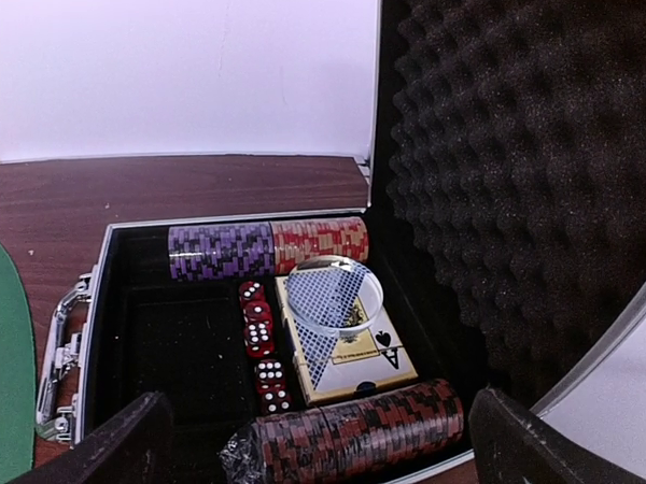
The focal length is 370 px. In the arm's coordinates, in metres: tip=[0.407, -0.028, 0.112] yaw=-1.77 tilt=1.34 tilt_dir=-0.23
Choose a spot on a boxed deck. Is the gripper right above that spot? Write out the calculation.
Boxed deck: at (342, 355)
Spot straight below the gripper: (304, 472)
Error right in the picture: about 0.022 m
Error up in the picture: about 0.073 m
Picture right, in the arm's axes = (cos(yaw), sin(yaw)) = (cos(-1.77), sin(-1.77)) = (-0.198, -0.980)
Picture up, in the arm's axes = (-sin(yaw), cos(yaw)) = (0.980, -0.198)
Move = error right * picture right + error up * picture up = 0.022 * (-0.198, -0.980) + 0.073 * (0.980, -0.198) = (0.067, -0.036) m
New position = tip + move = (0.407, -0.028) + (0.067, -0.036) = (0.474, -0.064) m
Length of the move = sqrt(0.067^2 + (-0.036)^2) = 0.076 m
Lined up (within 0.02 m)? 0.076 >= 0.02, so no
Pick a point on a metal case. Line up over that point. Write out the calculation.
Metal case: at (87, 346)
Spot straight below the gripper: (304, 472)
Error right in the picture: about -0.119 m
Error up in the picture: about 0.050 m
Picture right, in the arm's axes = (cos(yaw), sin(yaw)) = (cos(-1.77), sin(-1.77)) = (-0.198, -0.980)
Picture up, in the arm's axes = (-sin(yaw), cos(yaw)) = (0.980, -0.198)
Move = error right * picture right + error up * picture up = -0.119 * (-0.198, -0.980) + 0.050 * (0.980, -0.198) = (0.073, 0.107) m
New position = tip + move = (0.407, -0.028) + (0.073, 0.107) = (0.480, 0.079) m
Length of the move = sqrt(0.073^2 + 0.107^2) = 0.130 m
Lined up before moving (within 0.02 m)? 0.130 >= 0.02, so no
